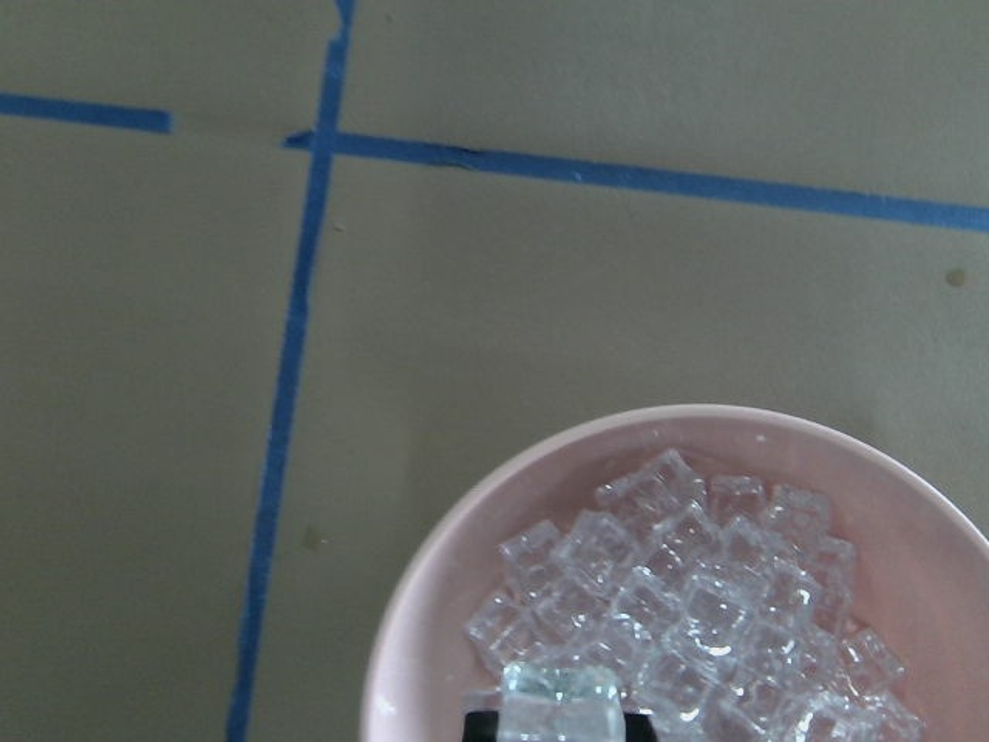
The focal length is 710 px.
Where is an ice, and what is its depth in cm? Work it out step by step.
Position in the image: (550, 704)
Endpoints: (502, 702), (618, 702)
Apparent size = 618 - 502 = 116 px
True size ≈ 2.5 cm
Depth = focal length * true size / apparent size = 710 * 2.5 / 116 = 15.3 cm
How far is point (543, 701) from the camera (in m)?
0.15
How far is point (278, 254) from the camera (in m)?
0.32
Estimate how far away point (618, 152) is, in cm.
31.2
